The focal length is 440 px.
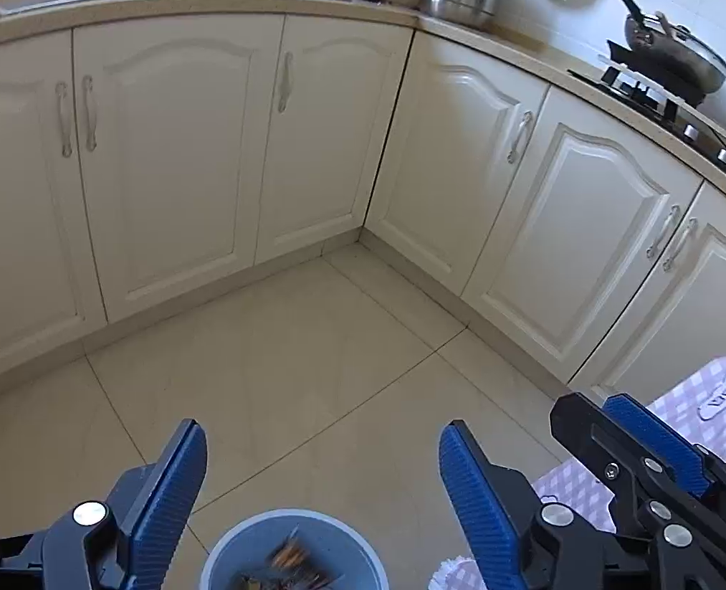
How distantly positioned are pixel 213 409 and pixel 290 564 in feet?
1.334

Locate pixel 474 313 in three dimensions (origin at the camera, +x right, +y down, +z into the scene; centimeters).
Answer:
(32.7, 5.2, 127.0)

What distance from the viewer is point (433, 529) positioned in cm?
81.9

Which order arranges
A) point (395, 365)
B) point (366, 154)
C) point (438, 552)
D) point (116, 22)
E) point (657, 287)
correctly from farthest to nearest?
point (366, 154) > point (395, 365) > point (657, 287) > point (438, 552) > point (116, 22)

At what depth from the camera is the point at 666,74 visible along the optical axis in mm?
793

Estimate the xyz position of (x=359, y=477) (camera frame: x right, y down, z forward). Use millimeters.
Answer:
(-3, 382, 879)

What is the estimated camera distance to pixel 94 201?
70.8 centimetres

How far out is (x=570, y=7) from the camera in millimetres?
1158

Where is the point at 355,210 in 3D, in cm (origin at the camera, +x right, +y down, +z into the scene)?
(-2.0, -26.5, 137.5)

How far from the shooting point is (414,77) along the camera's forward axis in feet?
3.619

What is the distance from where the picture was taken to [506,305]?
46.60 inches

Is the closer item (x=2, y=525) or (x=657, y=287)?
(x=2, y=525)

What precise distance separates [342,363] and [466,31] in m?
0.895

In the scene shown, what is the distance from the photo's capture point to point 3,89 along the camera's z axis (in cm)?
44.9

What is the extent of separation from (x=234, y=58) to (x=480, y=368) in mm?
982

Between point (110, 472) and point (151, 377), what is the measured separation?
257mm

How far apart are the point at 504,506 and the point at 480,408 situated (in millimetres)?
1078

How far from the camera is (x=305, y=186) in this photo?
1.134 meters

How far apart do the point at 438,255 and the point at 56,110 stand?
3.429 feet

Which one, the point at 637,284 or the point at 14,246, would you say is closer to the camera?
the point at 14,246

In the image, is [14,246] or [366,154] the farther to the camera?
[366,154]

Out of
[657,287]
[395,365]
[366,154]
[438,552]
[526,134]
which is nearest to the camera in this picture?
[438,552]

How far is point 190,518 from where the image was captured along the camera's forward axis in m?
0.716
